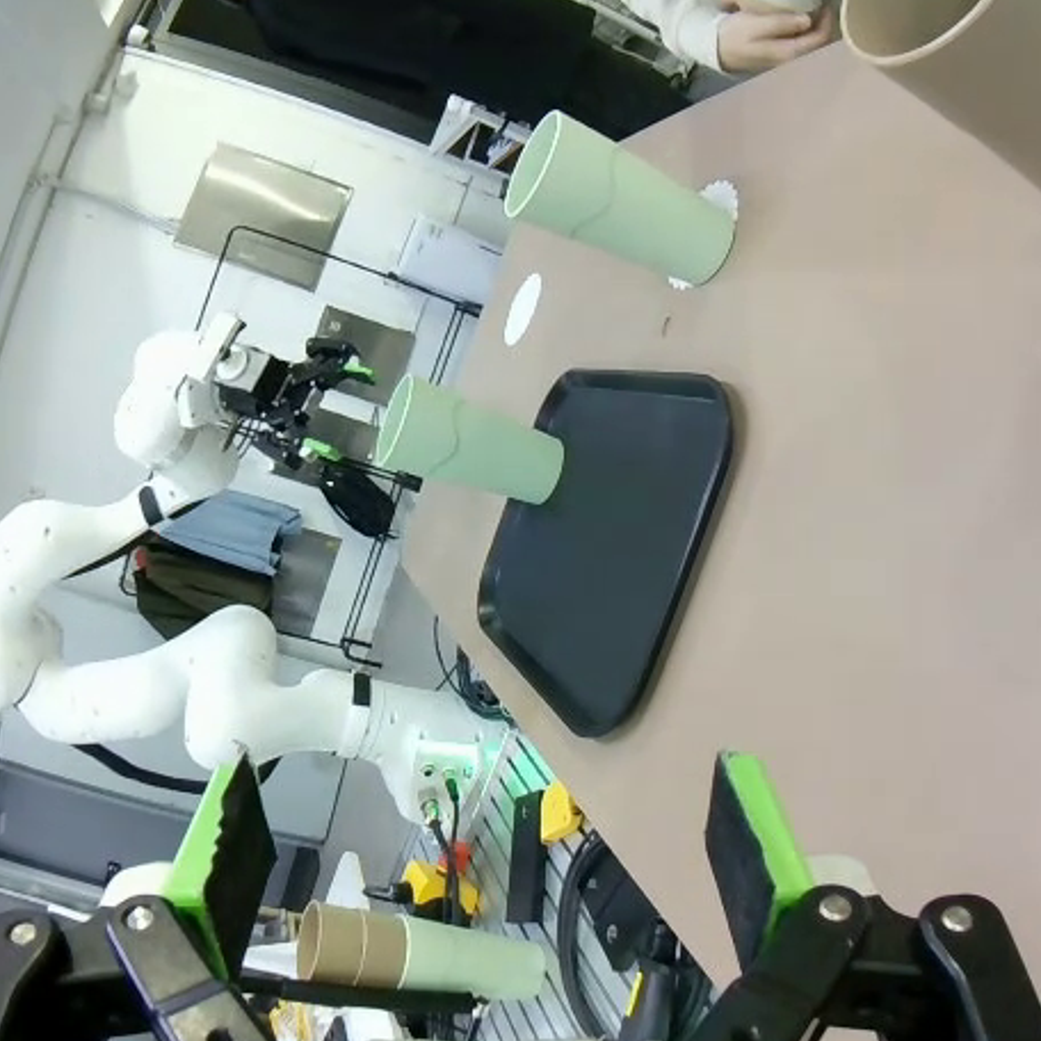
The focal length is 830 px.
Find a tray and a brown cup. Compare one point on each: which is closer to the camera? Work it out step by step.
Tray: at (615, 549), depth ≈ 61.6 cm
Brown cup: at (1014, 101), depth ≈ 19.4 cm
Comparison: 19.4 < 61.6
Closer to the camera: brown cup
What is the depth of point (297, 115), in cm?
399.2
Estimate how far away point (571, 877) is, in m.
0.772
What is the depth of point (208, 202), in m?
3.945
